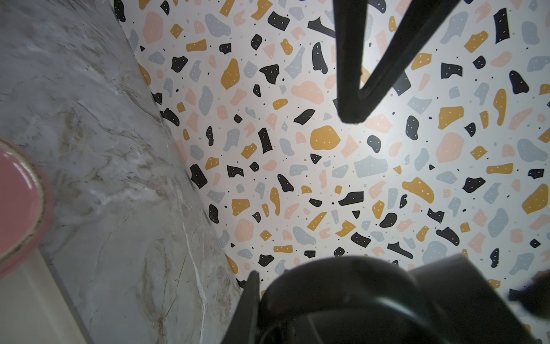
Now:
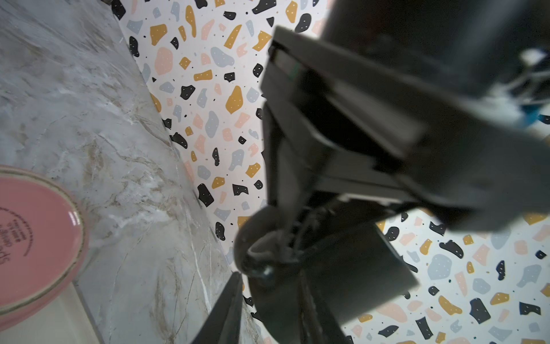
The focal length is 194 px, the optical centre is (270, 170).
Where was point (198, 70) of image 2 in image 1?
[191, 40]
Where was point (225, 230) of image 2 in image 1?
[218, 212]
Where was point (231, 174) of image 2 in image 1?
[226, 155]
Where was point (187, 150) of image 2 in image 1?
[179, 127]
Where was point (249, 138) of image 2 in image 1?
[245, 116]
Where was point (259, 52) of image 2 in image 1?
[258, 21]
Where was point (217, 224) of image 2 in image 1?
[211, 206]
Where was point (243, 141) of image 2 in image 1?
[239, 120]
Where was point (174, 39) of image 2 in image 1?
[165, 2]
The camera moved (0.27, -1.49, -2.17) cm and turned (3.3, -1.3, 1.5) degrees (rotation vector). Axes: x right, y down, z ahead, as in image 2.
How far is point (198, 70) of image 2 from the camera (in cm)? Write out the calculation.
In image 1: (191, 40)
Lens distortion: small, but non-square pixels can throw off triangulation
Estimated depth ≈ 48.2 cm
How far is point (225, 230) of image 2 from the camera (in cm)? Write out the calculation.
In image 1: (218, 212)
Lens distortion: small
Without the rotation = (218, 212) rotated by (-3.3, 1.3, -1.5) degrees = (223, 225)
Shift in y = 225 - 230 = -5 px, too small to triangulate
Estimated depth ≈ 52.2 cm
